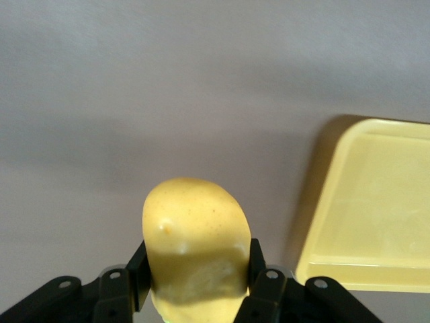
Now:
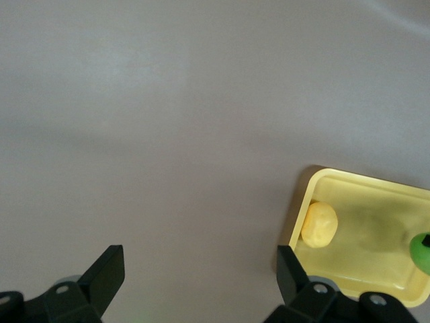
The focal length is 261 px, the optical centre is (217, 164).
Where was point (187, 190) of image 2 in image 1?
[139, 180]
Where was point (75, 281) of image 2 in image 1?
on the gripper
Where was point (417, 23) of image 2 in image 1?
out of view
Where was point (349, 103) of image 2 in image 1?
out of view
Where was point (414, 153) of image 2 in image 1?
out of view
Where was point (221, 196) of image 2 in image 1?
hidden
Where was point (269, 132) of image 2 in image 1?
[262, 64]
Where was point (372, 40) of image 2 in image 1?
out of view
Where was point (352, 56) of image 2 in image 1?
out of view
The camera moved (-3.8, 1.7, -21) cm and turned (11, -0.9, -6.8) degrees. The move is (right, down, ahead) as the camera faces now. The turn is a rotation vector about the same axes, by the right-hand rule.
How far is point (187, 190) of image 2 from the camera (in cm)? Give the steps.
Match in image 1: (139, 180)
Lens distortion: small
With the camera's turn undone = (139, 180) rotated by (-11, 0.9, 6.8) degrees = (137, 222)
Shift in x = 137 - 187 = -50 px
Pixels from centre = 137 - 217 = -80 px
Depth = (focal length * move right - pixels from centre * move ahead) / shift = (261 * (-3.8) - (-80) * (-21)) / (-50) = (-991.8 - 1680) / (-50) = -2671.8 / (-50) = 53.4 cm
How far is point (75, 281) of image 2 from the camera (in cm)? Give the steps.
Match in image 1: it moves with the camera, so can't triangulate
Depth: about 11.6 cm
